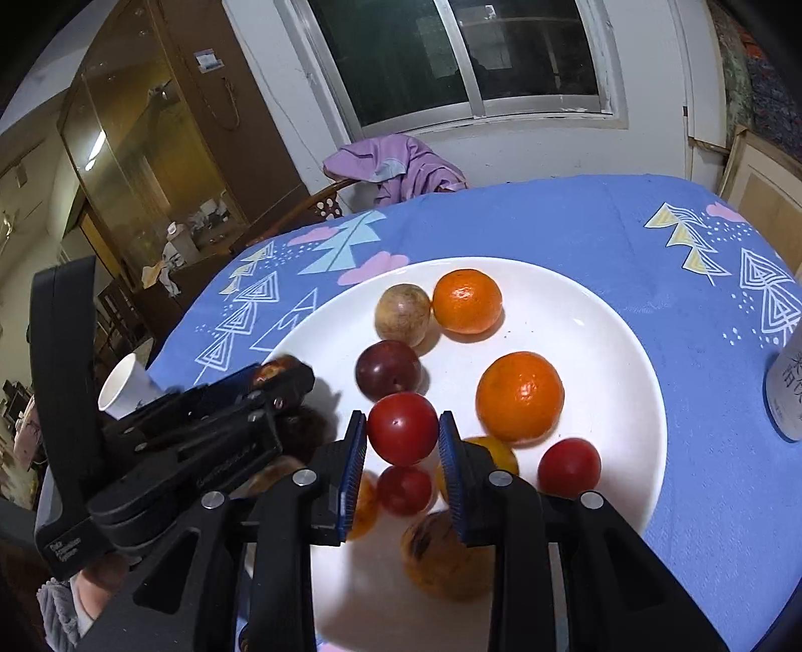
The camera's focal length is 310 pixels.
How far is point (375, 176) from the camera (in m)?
0.884
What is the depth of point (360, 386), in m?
0.182
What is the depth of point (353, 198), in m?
1.231
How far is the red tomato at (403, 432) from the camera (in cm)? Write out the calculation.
True size ≈ 3.0 cm
Edges: (403, 392), (403, 466)
Size in pixels = 466 - 392 = 74 px
Depth = focal length · true size / size in pixels = 310 · 3.0 / 74 = 12.6 cm
